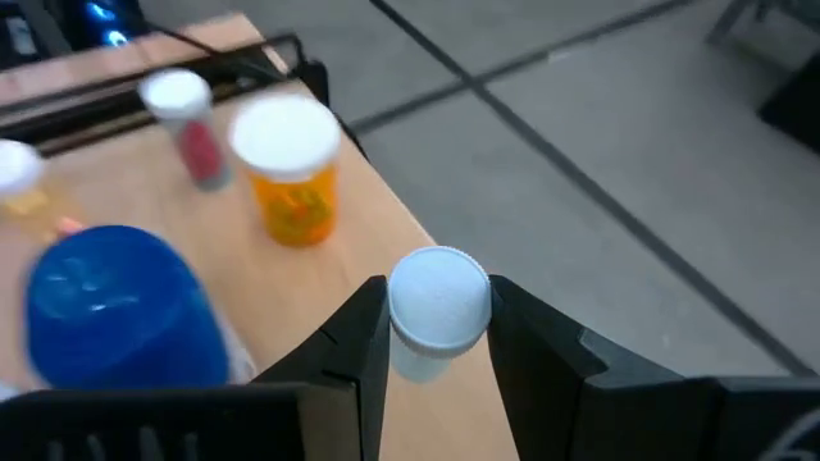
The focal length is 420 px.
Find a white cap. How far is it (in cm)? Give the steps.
Location: (286, 132)
Edges: (238, 112), (334, 159)
Span in pixels = sqrt((334 - 238)**2 + (159 - 112)**2) = 107 px
Physical span ~ 4.7 cm
Depth = focal length * physical span / span in pixels = 420 * 4.7 / 107 = 18.4 cm
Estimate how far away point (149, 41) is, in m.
0.530
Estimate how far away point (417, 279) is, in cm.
10.3
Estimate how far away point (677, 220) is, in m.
1.541
